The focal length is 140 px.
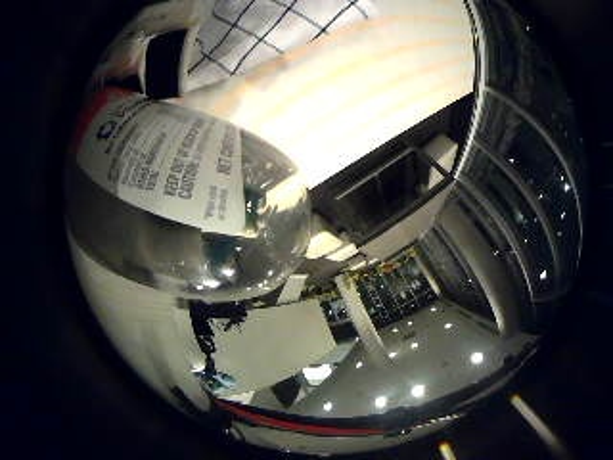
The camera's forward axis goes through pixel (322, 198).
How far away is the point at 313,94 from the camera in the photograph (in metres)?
0.229

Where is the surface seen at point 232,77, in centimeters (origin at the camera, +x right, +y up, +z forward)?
(-14.3, 16.8, 16.0)

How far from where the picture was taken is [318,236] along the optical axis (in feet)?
4.380

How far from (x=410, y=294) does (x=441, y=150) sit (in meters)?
4.954

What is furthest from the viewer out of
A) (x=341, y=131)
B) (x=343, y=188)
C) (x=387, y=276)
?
(x=387, y=276)

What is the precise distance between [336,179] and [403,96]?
1028mm

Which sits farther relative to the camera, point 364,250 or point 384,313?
point 384,313

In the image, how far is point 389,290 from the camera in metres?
4.141

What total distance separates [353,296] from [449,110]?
15.547 ft

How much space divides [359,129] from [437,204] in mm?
1250

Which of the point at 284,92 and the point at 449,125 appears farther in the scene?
the point at 449,125

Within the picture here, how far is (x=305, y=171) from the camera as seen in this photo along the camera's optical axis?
345 mm

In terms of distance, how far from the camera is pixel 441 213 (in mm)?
2454

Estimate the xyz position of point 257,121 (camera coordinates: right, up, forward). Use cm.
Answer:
(-12.0, 11.6, 22.6)

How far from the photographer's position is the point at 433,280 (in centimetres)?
349.1

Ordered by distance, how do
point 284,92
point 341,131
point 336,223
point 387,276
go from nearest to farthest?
point 284,92 < point 341,131 < point 336,223 < point 387,276

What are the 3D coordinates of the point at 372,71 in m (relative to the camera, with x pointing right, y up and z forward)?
(0.090, 0.226, 0.227)

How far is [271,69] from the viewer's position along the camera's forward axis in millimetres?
176

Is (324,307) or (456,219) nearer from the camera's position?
(456,219)

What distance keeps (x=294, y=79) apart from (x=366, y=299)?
18.686 ft

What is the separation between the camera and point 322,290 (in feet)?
12.682

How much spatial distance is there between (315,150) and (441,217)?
3.255 metres

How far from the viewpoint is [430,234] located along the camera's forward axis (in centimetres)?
392.4
